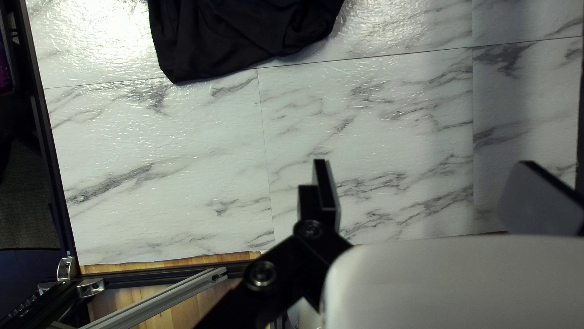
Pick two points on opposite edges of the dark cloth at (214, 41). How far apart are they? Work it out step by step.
Actual span ~ 22.3 cm
Opposite edges: (153, 41), (315, 41)
Span in pixels = 315 - 153 = 162 px
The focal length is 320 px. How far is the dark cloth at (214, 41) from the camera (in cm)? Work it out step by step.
Depth = focal length * actual span / span in pixels = 320 * 22.3 / 162 = 44.0 cm
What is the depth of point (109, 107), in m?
0.461
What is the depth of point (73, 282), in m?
0.483
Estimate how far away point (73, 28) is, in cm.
44.4
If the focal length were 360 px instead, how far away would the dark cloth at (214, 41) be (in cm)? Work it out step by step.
Depth = focal length * actual span / span in pixels = 360 * 22.3 / 162 = 49.6 cm
